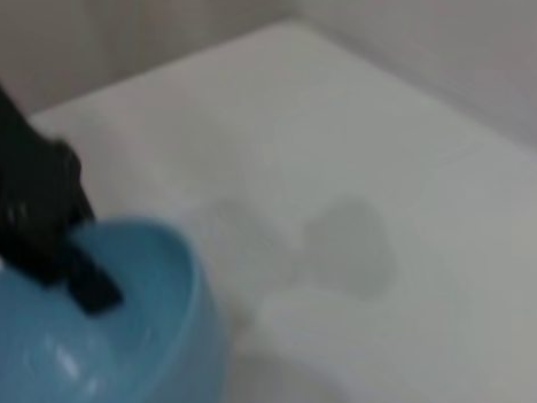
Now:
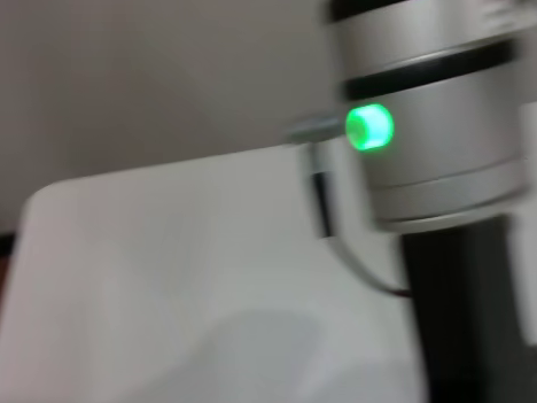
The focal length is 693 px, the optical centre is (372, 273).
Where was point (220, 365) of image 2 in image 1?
out of view
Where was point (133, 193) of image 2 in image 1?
out of view
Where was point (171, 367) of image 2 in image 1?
out of view
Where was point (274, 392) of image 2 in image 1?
out of view
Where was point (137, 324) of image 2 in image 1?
out of view
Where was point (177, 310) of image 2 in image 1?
out of view
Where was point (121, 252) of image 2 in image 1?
out of view
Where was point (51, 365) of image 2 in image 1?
out of view
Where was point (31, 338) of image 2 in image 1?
out of view
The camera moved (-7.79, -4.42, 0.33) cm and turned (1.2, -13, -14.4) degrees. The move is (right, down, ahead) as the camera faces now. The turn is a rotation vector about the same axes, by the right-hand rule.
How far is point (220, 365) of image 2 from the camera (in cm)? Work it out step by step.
Same point in image 1: out of view, so can't triangulate
Estimated depth ≈ 47.5 cm
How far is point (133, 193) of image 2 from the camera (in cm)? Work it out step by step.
Same point in image 1: out of view, so can't triangulate
Estimated depth ≈ 64.1 cm
